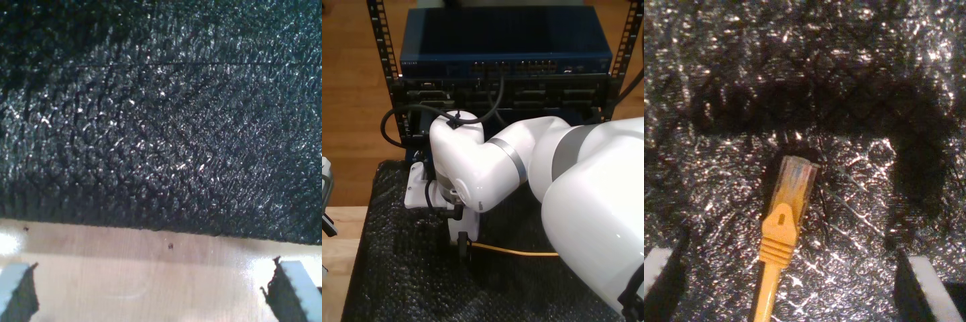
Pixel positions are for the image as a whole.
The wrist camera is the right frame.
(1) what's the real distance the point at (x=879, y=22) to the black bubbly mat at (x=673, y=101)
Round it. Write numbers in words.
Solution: Seven centimetres.
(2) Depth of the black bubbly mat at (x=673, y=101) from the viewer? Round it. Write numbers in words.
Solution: Thirteen centimetres.
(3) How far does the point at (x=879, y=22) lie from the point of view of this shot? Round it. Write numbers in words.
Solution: Twelve centimetres.
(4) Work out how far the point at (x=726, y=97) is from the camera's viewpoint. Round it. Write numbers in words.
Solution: Thirteen centimetres.
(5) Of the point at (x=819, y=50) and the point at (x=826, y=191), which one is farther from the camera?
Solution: The point at (x=826, y=191).
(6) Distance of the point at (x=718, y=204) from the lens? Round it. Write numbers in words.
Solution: Fifteen centimetres.
